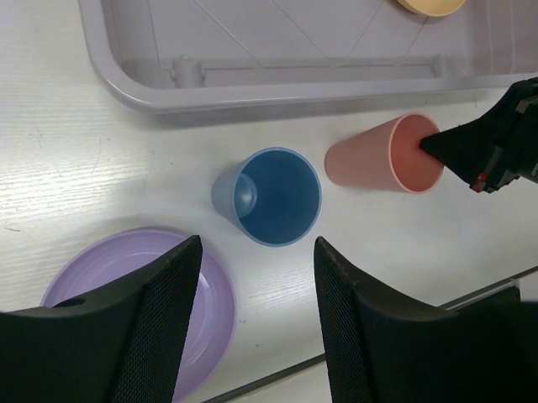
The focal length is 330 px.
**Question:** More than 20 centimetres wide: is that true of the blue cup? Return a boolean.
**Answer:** False

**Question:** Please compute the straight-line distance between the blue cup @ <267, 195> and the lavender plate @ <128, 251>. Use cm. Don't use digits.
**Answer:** Seventeen centimetres

